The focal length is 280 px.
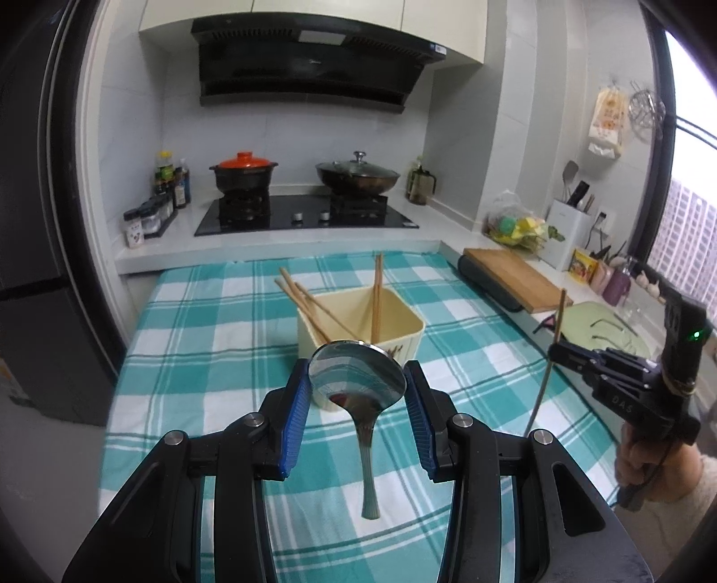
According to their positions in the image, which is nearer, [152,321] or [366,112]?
[152,321]

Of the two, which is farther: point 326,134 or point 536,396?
point 326,134

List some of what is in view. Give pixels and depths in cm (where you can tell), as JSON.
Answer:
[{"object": "spoon", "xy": [357, 375], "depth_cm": 11.8}, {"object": "window", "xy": [686, 215]}]

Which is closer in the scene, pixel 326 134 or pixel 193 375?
pixel 193 375

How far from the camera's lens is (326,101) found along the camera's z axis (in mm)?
990

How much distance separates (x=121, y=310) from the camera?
58.4 centimetres

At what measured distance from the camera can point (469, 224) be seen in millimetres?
1018

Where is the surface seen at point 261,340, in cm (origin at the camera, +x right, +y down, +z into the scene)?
(-17.4, 7.9, 48.5)

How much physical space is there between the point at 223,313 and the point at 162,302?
0.171 metres

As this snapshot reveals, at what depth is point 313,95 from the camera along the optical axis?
95.8 cm

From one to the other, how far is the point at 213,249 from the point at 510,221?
966 mm

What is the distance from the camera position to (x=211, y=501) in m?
0.230

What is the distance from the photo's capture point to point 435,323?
587 millimetres

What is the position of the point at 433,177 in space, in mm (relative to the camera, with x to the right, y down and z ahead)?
(359, -557, 1176)

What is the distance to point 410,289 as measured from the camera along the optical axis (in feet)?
2.277

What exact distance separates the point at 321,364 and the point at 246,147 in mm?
1203

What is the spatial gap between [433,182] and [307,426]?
1179 mm

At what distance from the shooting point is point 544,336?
510 mm
